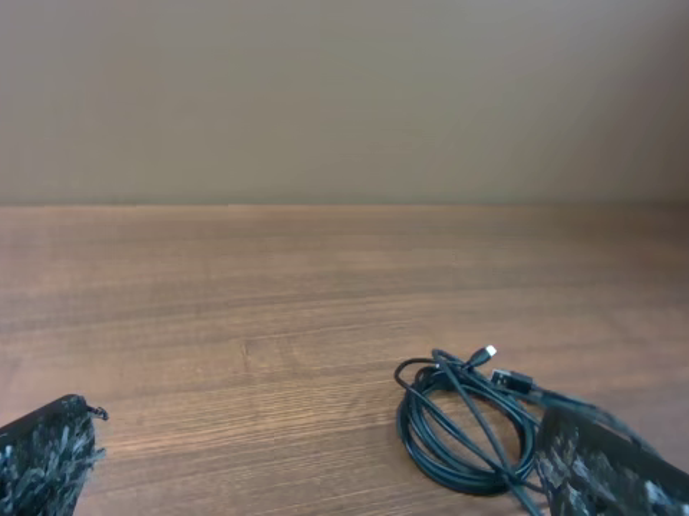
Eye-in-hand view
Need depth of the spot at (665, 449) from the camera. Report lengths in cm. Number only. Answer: 34.4
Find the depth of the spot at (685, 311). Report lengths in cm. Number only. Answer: 53.1
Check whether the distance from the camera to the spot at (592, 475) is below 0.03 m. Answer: no
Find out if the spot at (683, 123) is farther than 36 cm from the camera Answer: yes
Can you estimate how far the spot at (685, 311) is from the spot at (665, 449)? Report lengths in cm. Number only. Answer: 25.0
